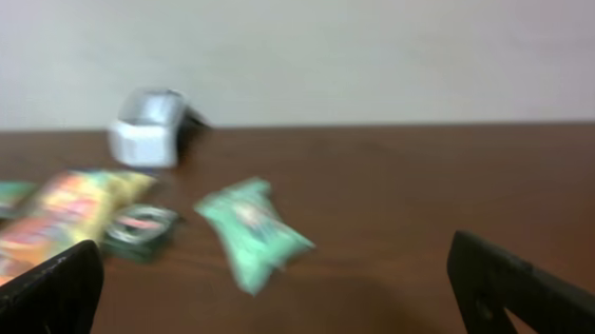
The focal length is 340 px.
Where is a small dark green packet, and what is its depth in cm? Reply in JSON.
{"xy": [139, 229], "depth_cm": 36.4}
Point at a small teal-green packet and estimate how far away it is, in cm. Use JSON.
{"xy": [262, 242], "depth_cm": 32.5}
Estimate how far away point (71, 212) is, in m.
0.391
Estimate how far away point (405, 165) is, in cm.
48.4
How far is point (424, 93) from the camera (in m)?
0.585
